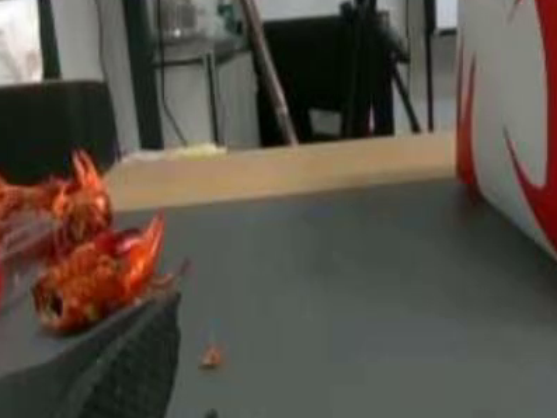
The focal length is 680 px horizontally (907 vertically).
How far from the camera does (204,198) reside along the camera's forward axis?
623 mm

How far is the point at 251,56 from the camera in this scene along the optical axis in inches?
107.27

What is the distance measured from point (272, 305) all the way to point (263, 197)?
0.236 m

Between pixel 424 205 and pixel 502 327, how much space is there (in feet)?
0.684

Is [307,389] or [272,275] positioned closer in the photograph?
[307,389]

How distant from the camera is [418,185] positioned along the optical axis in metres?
0.553

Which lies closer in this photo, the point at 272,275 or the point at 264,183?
the point at 272,275

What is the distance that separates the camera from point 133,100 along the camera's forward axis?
58.38 inches

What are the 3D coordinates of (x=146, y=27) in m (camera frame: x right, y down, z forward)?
(-0.262, -0.278, 1.502)

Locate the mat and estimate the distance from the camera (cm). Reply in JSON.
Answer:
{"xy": [401, 383], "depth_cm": 26.0}

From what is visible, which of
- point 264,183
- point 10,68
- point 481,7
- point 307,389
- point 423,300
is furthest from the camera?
point 10,68

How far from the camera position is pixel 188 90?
1.909 m

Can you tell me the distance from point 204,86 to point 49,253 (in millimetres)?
1490

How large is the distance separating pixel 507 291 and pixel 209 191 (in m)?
0.365

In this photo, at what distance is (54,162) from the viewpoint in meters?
0.753

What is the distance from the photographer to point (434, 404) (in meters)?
0.243

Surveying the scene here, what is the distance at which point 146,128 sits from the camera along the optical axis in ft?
5.003

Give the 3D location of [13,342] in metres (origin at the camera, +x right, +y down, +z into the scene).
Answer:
(-0.132, 0.052, 0.370)
